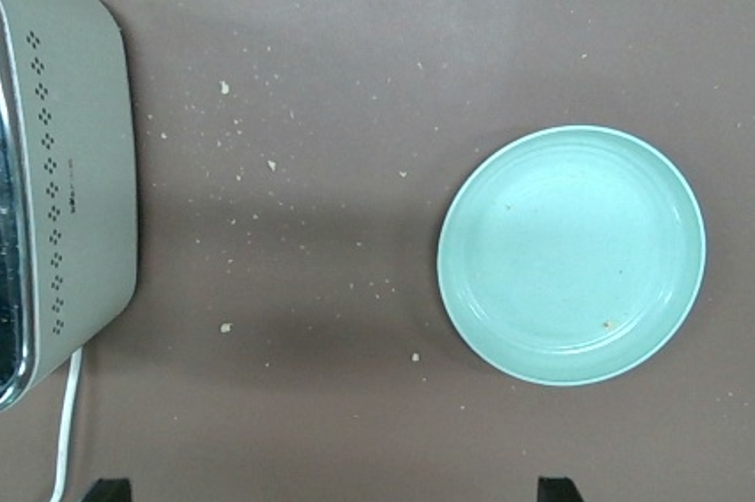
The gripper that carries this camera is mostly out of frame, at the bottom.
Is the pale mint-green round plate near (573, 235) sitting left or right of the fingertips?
right
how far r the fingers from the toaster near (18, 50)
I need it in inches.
11.3 in
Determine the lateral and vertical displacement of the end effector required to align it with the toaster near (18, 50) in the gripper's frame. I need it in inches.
6.7 in to the left, 5.4 in up
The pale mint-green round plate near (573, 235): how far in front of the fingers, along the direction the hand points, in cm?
36.2 cm
